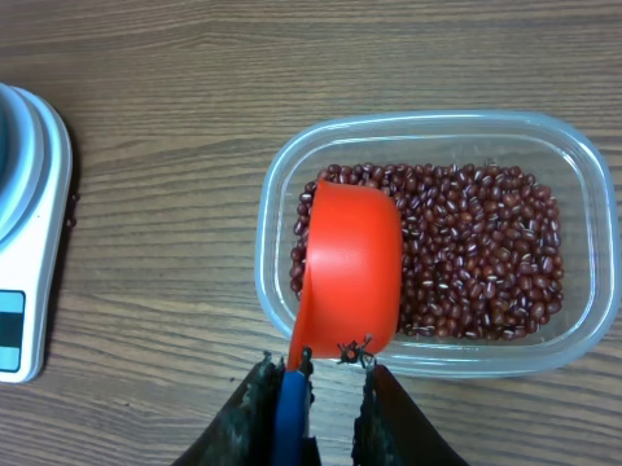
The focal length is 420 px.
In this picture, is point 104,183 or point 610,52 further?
point 104,183

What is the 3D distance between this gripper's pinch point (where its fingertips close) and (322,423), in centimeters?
17.3

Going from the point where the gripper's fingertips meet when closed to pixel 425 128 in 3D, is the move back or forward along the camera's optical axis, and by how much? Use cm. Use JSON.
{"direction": "forward", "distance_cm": 10.2}

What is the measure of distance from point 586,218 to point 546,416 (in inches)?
4.46

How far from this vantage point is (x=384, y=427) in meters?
0.07

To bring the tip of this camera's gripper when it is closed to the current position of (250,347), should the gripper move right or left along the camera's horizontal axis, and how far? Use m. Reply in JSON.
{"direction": "left", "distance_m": 0.042}

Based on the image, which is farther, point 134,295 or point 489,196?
point 134,295

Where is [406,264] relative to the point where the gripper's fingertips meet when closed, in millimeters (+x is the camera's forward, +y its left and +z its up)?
(125, -46, 18)

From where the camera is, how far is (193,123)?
0.32 m

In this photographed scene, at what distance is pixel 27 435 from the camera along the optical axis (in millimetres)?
298

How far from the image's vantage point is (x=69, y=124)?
34.9 centimetres

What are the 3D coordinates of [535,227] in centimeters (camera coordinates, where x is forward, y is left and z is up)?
(20.5, -11.2, 0.3)

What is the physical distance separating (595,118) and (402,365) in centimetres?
19.5

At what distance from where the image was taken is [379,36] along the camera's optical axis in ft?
0.96

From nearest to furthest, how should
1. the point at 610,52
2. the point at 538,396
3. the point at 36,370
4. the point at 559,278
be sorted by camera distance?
the point at 559,278
the point at 538,396
the point at 610,52
the point at 36,370

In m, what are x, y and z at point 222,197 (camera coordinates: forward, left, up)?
(0.299, 0.062, 0.025)

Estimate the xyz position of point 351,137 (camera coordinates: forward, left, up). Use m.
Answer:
(0.209, -0.021, 0.047)

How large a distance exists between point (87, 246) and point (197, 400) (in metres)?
0.14

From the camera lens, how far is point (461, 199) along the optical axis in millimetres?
220

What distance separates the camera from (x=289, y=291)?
0.21 m

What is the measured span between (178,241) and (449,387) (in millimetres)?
201

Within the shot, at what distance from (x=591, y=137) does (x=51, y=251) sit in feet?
1.20

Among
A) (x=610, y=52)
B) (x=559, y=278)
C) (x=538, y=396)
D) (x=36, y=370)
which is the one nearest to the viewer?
(x=559, y=278)

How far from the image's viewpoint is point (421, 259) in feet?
0.72

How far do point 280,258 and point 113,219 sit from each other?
0.17 m

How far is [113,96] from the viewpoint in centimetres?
34.3

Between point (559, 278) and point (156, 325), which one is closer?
point (559, 278)
